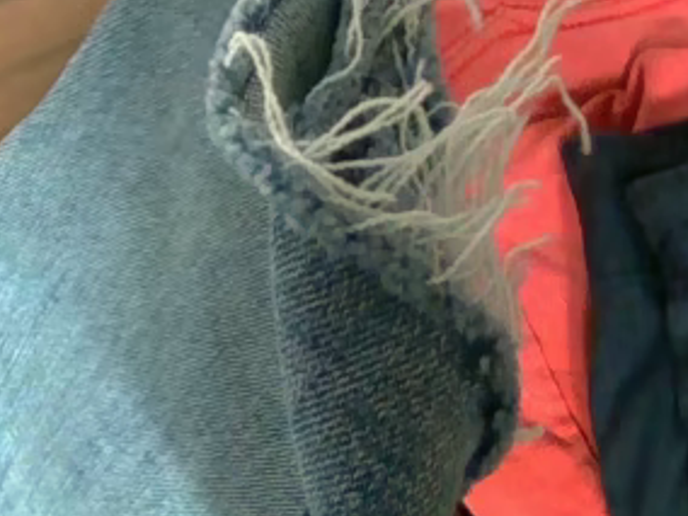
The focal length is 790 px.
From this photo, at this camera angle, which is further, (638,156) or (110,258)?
(110,258)

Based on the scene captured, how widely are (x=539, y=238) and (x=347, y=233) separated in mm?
134

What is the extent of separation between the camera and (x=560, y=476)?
203 millimetres

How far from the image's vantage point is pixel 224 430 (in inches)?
9.50

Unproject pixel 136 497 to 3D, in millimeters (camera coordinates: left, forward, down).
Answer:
(65, 248, 76)

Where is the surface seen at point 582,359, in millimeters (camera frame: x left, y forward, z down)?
(-64, 208, 27)

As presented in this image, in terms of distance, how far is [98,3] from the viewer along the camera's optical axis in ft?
0.821

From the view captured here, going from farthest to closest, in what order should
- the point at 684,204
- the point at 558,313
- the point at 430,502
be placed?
the point at 558,313 → the point at 684,204 → the point at 430,502

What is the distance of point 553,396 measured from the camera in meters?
0.208

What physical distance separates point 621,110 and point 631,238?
0.140ft

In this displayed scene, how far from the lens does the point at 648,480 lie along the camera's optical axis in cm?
19.2

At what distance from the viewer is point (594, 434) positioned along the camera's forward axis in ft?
0.653

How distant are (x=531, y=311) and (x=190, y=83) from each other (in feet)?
0.406

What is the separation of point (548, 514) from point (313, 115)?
144 millimetres

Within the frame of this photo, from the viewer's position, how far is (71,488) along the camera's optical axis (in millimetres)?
253

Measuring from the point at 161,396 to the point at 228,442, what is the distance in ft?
0.087

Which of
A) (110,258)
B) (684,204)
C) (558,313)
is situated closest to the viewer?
(684,204)

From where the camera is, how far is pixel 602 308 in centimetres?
19.9

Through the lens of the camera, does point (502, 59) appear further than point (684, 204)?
Yes

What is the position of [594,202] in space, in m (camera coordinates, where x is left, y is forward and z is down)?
(-0.065, 0.200, -0.014)

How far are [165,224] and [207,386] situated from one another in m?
0.052

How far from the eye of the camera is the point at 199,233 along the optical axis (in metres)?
0.246
